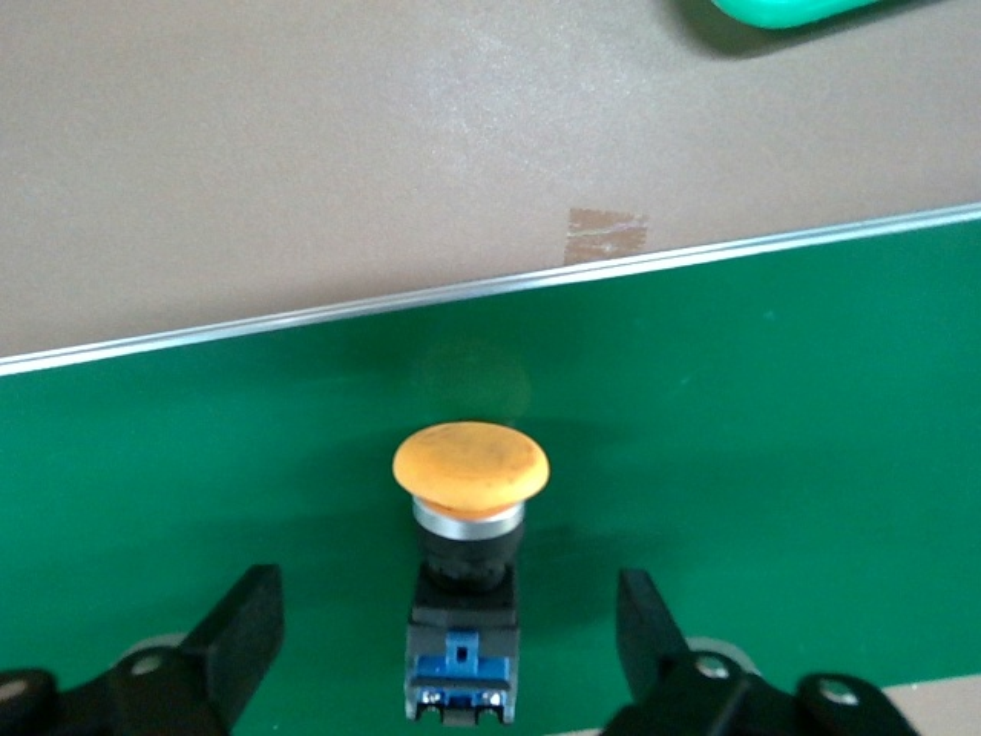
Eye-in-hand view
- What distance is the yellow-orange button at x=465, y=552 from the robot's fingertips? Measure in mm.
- ~22 mm
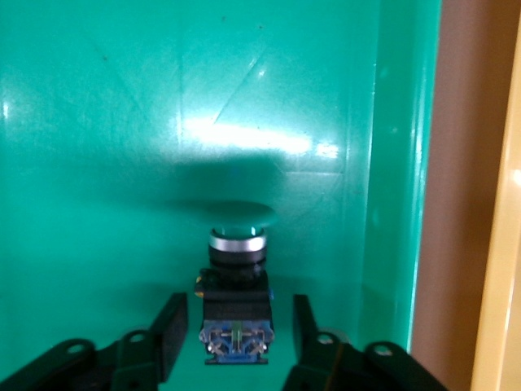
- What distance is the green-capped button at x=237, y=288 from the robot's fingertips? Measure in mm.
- ~16 mm
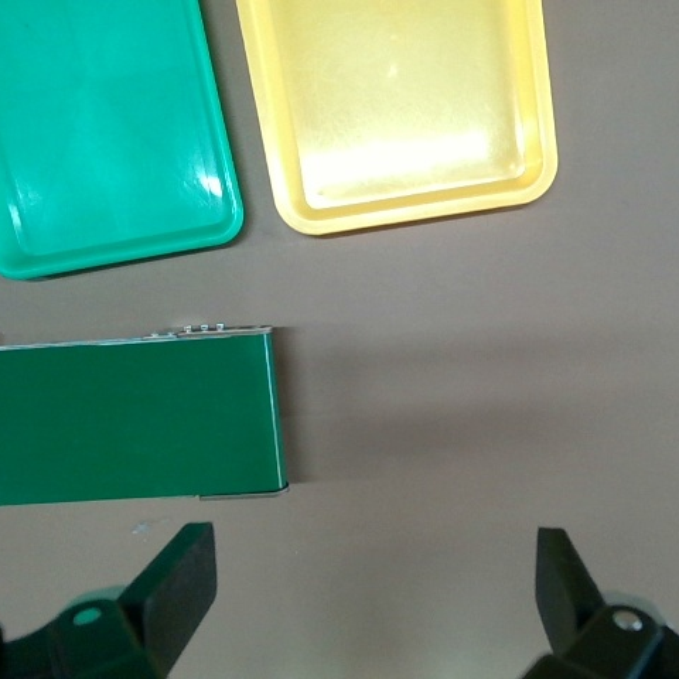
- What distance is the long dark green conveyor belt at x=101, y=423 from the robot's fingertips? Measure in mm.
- ~435 mm
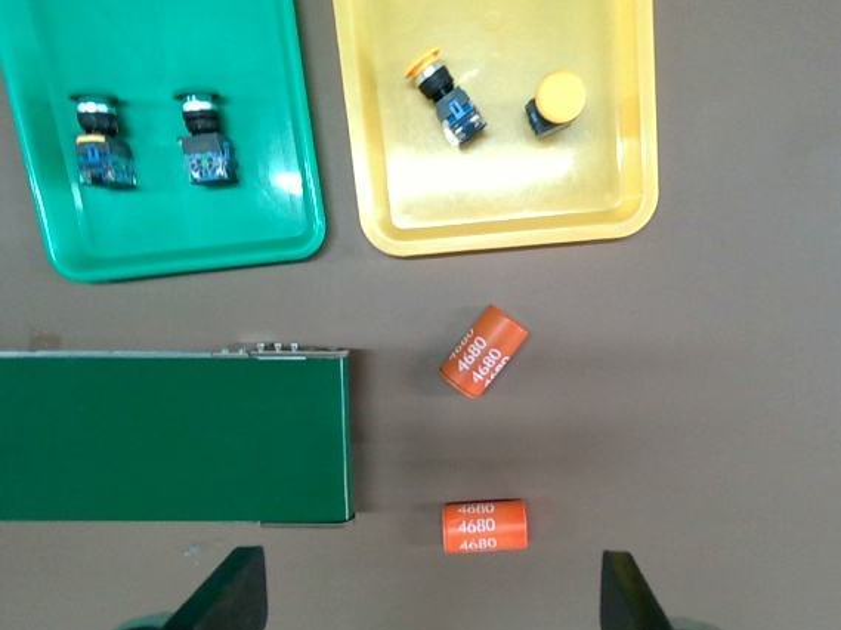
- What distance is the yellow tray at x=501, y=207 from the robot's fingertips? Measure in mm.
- ~414 mm
